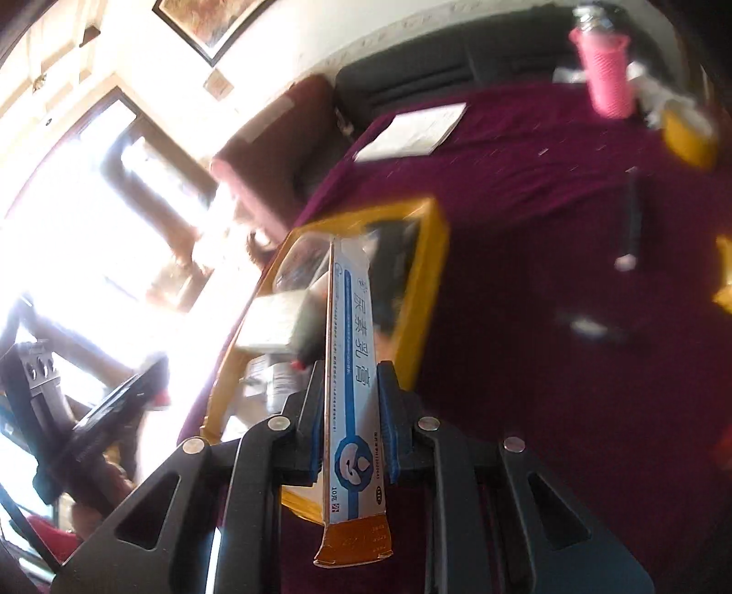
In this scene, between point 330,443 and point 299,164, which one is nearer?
point 330,443

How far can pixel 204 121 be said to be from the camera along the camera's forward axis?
5.552 ft

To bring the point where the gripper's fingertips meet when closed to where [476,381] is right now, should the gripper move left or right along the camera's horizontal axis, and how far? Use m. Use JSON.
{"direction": "right", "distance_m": 0.100}

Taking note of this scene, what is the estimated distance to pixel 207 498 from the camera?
0.055m

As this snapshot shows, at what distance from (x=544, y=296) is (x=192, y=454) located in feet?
0.887

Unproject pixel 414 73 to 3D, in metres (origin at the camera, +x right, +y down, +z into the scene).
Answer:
(0.274, -1.064, 0.979)

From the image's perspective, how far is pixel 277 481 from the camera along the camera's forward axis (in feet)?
0.217

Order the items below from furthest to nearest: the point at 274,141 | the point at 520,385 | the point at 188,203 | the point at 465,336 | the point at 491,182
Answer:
the point at 188,203 → the point at 274,141 → the point at 491,182 → the point at 465,336 → the point at 520,385

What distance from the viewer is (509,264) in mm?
252

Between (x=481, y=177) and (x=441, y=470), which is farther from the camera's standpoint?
(x=481, y=177)

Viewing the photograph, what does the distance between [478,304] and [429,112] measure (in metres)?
0.517

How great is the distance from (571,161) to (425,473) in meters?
0.406

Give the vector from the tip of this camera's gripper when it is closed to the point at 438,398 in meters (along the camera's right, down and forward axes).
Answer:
(0.070, 0.046, 0.098)

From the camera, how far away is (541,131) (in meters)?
0.315

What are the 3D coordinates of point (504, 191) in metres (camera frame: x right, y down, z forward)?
(0.188, -0.140, 0.302)

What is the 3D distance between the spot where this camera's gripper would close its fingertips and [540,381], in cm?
15.8

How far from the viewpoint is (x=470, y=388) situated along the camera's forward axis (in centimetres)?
21.6

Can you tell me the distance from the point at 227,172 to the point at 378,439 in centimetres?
141.5

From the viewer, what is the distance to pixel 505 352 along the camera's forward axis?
0.214 metres

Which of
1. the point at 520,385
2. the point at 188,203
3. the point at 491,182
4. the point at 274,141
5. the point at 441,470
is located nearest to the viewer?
the point at 441,470

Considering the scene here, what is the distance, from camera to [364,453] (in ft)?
0.277

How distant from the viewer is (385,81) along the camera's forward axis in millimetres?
1059

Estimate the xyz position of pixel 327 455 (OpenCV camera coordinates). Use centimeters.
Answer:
(-0.8, 4.6, 7.6)

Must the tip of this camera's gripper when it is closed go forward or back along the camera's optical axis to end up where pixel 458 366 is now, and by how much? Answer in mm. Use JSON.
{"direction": "forward", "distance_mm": 103}

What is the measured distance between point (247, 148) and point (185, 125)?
4.298 ft

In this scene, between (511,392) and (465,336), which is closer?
(511,392)

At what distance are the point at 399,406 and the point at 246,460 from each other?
5.2 centimetres
